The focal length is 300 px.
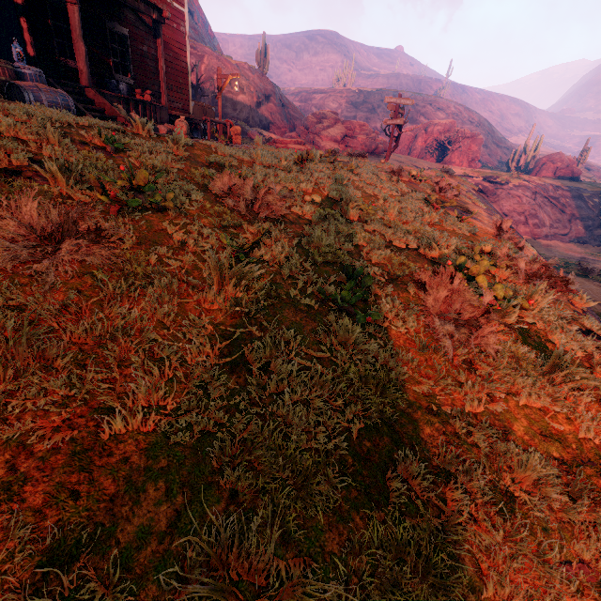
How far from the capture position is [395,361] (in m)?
3.04

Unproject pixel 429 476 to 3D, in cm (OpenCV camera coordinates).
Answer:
(89, 121, 207)

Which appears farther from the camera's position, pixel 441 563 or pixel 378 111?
pixel 378 111

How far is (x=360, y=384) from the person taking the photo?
2.65m

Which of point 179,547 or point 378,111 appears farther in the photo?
point 378,111

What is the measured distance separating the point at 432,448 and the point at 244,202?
3.95 meters

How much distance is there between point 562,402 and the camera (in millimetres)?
3057

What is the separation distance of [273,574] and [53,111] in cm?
740

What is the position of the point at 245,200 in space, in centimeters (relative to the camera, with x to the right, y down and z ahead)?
(-87, -158, 476)

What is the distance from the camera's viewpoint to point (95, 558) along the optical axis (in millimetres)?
1366

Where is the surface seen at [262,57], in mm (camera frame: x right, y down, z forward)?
(-4351, -27769, 34375)

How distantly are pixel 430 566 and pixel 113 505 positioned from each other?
67.3 inches

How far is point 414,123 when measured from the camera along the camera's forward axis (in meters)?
55.3

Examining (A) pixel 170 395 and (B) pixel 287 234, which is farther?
(B) pixel 287 234

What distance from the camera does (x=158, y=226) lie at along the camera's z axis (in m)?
3.79

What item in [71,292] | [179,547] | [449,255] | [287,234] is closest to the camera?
[179,547]

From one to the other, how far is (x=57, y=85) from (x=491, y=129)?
74325 millimetres

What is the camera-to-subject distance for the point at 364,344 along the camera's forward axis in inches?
122

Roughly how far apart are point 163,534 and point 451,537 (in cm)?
163

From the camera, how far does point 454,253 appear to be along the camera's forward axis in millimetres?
5781

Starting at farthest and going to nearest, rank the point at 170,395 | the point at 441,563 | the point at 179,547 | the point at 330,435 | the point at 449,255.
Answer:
the point at 449,255 → the point at 330,435 → the point at 170,395 → the point at 441,563 → the point at 179,547

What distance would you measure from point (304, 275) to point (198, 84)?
2272cm

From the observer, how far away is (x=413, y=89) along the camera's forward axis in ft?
237
